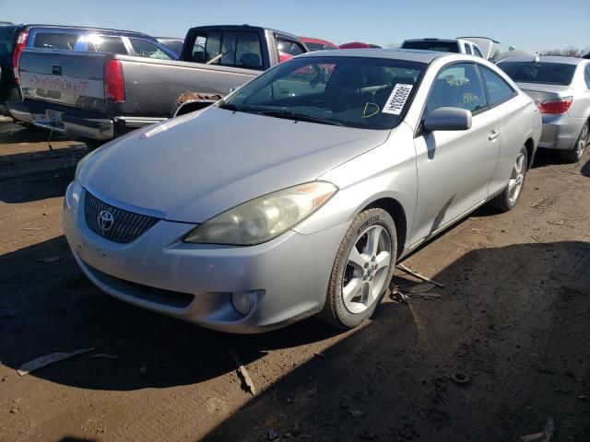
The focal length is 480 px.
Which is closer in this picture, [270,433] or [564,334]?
[270,433]

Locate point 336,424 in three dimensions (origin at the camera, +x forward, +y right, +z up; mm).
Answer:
(2156, 185, -920)

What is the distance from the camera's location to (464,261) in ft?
12.7

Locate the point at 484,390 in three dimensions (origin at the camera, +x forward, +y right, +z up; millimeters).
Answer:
(2393, 947, -850)

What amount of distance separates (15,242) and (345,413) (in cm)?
311

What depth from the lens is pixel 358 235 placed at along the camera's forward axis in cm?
264

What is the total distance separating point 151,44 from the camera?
28.7 feet

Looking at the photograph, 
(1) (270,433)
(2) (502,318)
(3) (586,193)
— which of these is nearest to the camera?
(1) (270,433)

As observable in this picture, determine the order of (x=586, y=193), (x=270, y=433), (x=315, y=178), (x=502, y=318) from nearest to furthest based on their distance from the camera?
(x=270, y=433) → (x=315, y=178) → (x=502, y=318) → (x=586, y=193)

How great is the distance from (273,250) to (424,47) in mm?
10022

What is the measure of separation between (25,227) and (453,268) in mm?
3649

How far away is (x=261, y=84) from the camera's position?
3963 millimetres

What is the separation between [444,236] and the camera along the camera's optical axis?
171 inches

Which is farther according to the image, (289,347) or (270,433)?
(289,347)

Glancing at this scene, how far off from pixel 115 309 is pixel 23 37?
22.9ft

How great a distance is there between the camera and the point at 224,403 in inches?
89.9

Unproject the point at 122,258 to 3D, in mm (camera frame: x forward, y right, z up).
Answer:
(2334, -843, -182)

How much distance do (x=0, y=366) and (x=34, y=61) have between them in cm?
434

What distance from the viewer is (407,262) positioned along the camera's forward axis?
379 cm

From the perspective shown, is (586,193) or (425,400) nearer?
(425,400)

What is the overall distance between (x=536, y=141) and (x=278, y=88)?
2.96 m

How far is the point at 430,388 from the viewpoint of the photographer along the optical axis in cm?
240

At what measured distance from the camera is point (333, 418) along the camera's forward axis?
2191mm
